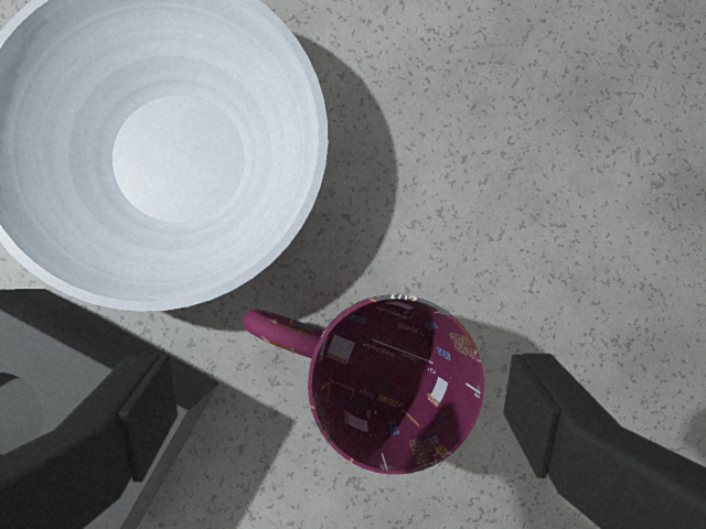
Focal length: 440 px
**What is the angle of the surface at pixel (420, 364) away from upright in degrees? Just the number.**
90

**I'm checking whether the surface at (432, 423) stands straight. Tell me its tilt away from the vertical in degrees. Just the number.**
5

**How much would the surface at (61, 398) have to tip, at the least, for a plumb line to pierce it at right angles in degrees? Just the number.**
0

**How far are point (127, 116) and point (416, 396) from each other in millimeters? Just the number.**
222

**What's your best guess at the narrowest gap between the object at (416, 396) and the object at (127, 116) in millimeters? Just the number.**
13

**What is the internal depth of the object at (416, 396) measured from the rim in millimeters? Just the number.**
64

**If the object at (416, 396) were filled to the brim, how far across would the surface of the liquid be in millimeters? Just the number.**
71

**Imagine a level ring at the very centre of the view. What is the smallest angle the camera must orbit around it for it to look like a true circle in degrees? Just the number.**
5

